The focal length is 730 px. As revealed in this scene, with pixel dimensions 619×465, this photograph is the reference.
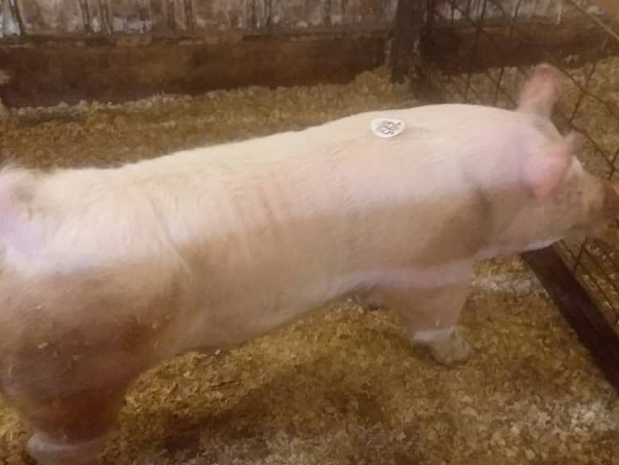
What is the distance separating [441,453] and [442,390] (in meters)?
0.17

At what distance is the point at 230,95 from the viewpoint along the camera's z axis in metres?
2.65

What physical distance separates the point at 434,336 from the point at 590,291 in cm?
45

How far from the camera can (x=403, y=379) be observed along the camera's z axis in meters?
1.78

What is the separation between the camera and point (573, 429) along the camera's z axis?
170cm

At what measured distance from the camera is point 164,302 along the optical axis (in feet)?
3.86

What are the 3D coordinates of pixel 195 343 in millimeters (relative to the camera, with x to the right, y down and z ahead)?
(-208, 202, 1340)

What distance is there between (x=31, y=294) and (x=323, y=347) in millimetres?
883

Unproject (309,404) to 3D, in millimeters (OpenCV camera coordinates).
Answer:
(-1, 400, 1707)

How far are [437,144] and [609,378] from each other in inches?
31.8

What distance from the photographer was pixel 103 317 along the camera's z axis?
3.73ft

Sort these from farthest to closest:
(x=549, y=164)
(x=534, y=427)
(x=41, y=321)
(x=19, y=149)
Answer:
(x=19, y=149), (x=534, y=427), (x=549, y=164), (x=41, y=321)

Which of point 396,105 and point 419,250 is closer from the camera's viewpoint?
point 419,250

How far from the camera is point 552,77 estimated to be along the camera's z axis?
160 cm

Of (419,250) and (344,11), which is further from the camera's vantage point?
(344,11)

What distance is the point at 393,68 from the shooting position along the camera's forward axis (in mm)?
2730

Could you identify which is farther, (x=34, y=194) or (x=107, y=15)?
(x=107, y=15)

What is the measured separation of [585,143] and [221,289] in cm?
152

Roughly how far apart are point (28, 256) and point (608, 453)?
4.29ft

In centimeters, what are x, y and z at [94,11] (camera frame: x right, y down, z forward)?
(-71, -72, 241)

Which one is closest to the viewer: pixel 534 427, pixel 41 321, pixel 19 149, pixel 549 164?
pixel 41 321

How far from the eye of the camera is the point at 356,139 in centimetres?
141

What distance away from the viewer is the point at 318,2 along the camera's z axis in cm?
256
